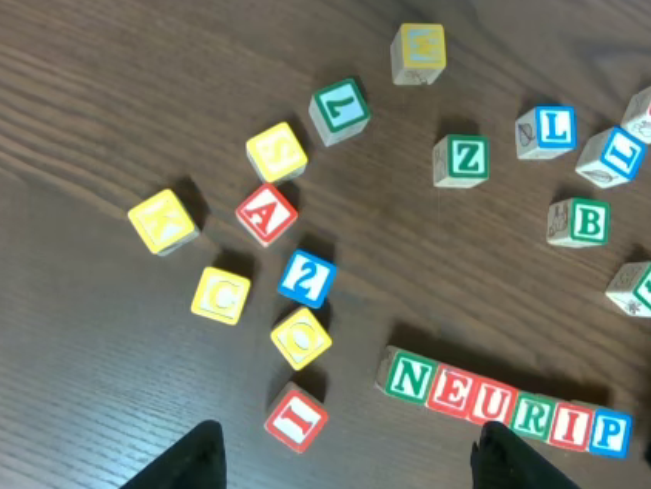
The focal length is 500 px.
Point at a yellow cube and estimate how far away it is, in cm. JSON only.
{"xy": [300, 337], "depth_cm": 32.0}
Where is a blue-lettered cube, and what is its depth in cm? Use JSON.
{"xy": [611, 158], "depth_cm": 35.8}
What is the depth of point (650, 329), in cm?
39.2
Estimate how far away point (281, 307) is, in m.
0.347
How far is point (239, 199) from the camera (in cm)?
34.4
